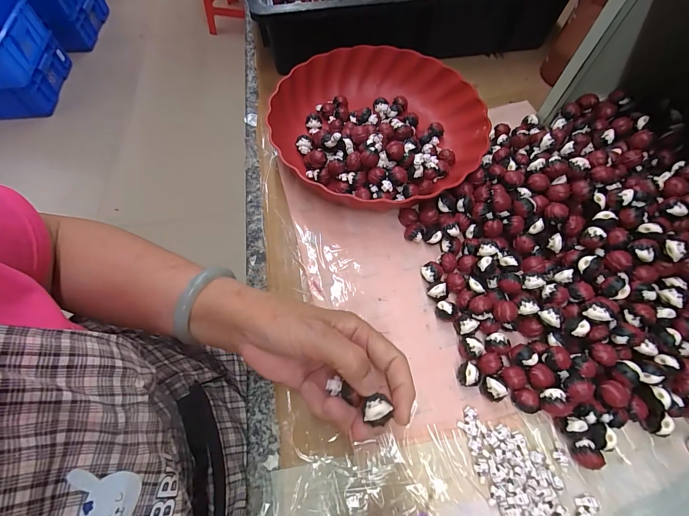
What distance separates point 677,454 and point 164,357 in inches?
18.47

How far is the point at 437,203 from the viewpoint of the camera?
1.127ft

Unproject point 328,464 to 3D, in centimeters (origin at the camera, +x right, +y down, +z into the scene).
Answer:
(-1.2, 16.2, 25.7)

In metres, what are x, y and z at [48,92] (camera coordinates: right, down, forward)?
(-1.446, -0.812, 1.602)

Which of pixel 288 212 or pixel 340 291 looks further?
pixel 288 212

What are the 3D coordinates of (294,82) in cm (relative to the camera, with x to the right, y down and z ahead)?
(-6.2, -21.5, 40.1)

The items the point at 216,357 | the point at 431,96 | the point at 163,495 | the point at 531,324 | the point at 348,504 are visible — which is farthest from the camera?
the point at 431,96

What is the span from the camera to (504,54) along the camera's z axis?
518 mm

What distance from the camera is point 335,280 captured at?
0.33 metres

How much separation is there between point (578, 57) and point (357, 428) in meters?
0.44

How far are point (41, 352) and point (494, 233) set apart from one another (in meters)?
0.36

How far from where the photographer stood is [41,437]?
0.531 ft

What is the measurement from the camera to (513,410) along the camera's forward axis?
0.28 metres

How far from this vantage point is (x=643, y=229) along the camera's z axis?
295 millimetres

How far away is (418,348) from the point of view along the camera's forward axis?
30.0cm

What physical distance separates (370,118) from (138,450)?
1.228ft

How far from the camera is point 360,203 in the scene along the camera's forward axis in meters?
0.32

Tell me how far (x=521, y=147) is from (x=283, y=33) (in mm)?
343

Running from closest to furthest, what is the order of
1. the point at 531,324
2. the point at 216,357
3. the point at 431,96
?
the point at 531,324
the point at 216,357
the point at 431,96

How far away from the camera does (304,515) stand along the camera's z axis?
0.24 meters

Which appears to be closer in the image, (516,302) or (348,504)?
(348,504)

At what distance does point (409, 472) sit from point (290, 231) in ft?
0.81

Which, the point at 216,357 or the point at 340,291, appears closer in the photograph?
the point at 340,291
